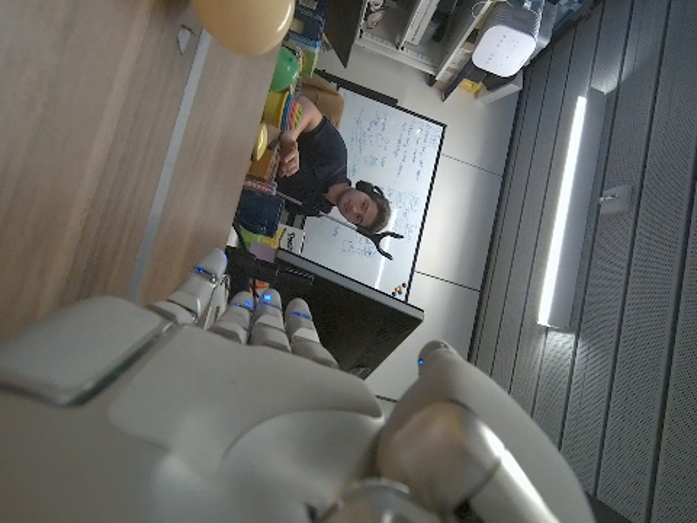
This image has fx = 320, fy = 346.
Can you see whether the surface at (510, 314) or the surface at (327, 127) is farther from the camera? surface at (510, 314)
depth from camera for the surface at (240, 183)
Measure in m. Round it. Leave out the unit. 0.5
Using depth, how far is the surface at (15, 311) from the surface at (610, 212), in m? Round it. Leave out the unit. 2.0
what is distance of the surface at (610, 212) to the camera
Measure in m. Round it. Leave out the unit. 1.6
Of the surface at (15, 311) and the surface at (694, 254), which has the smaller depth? surface at (15, 311)
